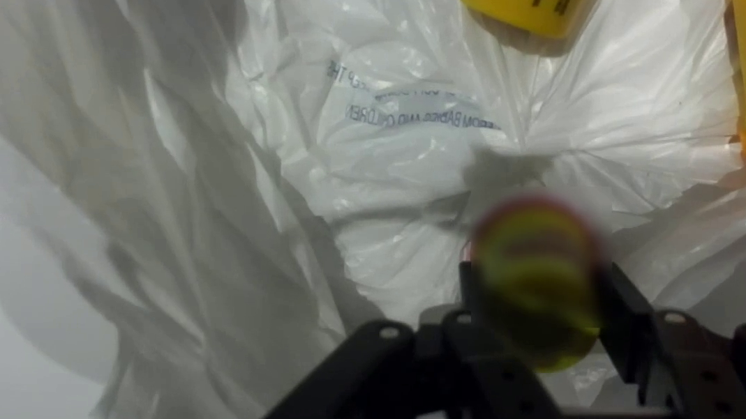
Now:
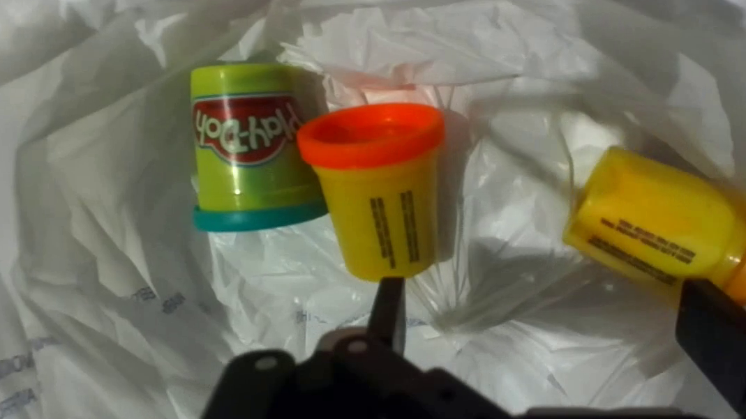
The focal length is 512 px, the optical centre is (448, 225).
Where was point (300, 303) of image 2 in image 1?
[339, 52]
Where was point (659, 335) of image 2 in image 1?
[744, 218]
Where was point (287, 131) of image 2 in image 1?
out of view
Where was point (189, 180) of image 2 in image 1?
out of view
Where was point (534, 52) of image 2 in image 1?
out of view
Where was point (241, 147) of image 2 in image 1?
out of view
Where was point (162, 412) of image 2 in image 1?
[123, 92]
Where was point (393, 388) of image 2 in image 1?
on the gripper
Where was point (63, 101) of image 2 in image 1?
out of view
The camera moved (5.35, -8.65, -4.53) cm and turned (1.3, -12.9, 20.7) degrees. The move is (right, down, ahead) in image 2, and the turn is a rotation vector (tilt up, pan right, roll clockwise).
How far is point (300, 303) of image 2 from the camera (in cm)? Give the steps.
Match in image 1: (339, 52)
Lens distortion: small
Corrected for the turn = (339, 52) rotated by (-1.3, 12.9, -20.7) degrees = (404, 98)
Disparity in y = 98 - 303 = -205 px
Pixels from centre = 98 - 225 = -127 px
Depth = (focal length * move down - pixels from centre * move ahead) / disparity = (512 * (-8.65) - (-127) * (-4.53)) / (-205) = (-4428.8 - 575.31) / (-205) = -5004.11 / (-205) = 24.4 cm
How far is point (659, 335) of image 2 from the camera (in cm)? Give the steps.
Match in image 1: (744, 218)
Lens distortion: small
Corrected for the turn = (744, 218) rotated by (-1.3, 12.9, -20.7) degrees = (895, 84)
Disparity in y = 84 - 335 = -251 px
Pixels from centre = 84 - 225 = -141 px
Depth = (focal length * move down - pixels from centre * move ahead) / disparity = (512 * (-8.65) - (-141) * (-4.53)) / (-251) = (-4428.8 - 638.73) / (-251) = -5067.53 / (-251) = 20.2 cm
